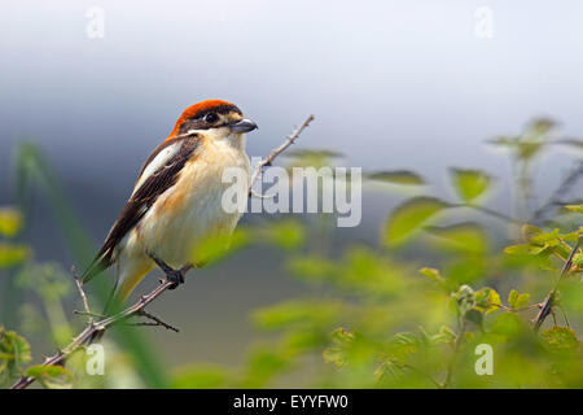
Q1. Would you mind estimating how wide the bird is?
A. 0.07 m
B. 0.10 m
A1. A. 0.07 m

